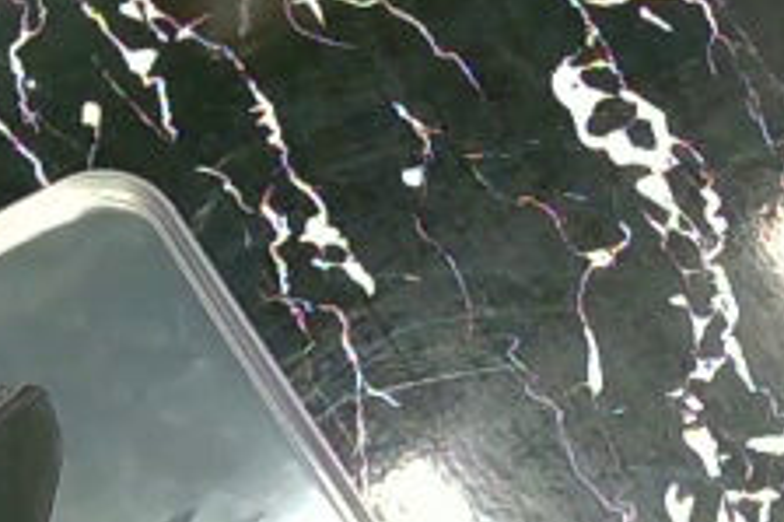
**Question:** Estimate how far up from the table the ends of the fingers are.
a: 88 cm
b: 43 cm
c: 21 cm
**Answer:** c

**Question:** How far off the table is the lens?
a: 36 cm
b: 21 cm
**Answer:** a

